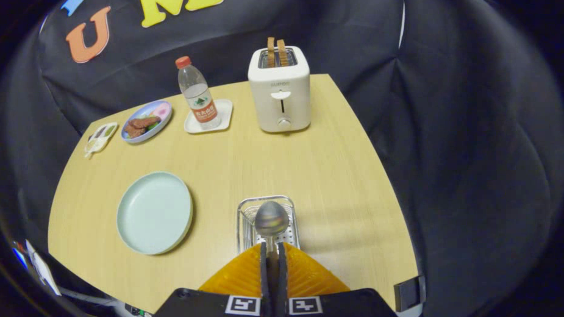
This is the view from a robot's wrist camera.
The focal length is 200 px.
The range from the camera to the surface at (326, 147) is 16.5 inches.
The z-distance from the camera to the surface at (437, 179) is 22.5 inches.
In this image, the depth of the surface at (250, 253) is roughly 4.6 inches.
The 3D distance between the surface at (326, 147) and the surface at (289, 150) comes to 3.2 inches.
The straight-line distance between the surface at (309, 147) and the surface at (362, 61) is 23.1 inches.
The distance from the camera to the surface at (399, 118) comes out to 29.7 inches.
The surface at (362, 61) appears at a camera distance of 26.9 inches.
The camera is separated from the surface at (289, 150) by 16.7 inches.
